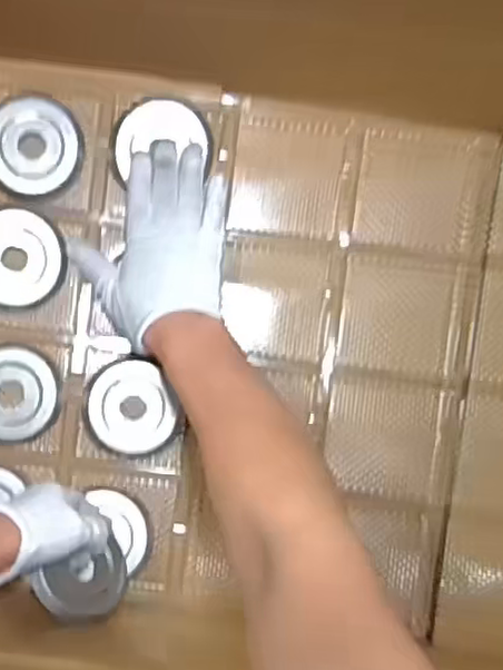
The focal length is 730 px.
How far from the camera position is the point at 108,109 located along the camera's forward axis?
62.8 cm

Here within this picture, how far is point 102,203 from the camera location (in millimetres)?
619

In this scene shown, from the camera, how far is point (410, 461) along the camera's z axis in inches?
26.27

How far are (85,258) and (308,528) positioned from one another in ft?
1.103

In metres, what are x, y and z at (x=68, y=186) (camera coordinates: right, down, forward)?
(-0.157, -0.125, 0.618)

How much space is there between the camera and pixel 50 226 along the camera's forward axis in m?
0.601

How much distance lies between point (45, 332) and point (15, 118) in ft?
0.572

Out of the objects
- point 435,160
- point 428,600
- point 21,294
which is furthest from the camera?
point 435,160

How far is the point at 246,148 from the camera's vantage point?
685mm

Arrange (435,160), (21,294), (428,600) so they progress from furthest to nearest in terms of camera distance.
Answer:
(435,160) → (428,600) → (21,294)

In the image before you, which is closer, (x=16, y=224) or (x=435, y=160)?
(x=16, y=224)

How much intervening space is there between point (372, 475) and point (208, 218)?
0.280 m

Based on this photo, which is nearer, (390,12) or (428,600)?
(428,600)

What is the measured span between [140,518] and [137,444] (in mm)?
63

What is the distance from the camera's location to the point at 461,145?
71.0 cm

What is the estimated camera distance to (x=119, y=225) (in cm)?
61.9

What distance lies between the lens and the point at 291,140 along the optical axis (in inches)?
26.68

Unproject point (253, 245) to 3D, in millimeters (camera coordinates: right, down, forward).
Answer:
(-2, -76, 658)

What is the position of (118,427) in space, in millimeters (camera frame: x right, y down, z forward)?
(-112, 78, 595)

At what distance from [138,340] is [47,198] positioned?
0.154 m

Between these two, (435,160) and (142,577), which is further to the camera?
(435,160)

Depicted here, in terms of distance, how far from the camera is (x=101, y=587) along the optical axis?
536 millimetres

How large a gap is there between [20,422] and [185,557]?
0.596ft
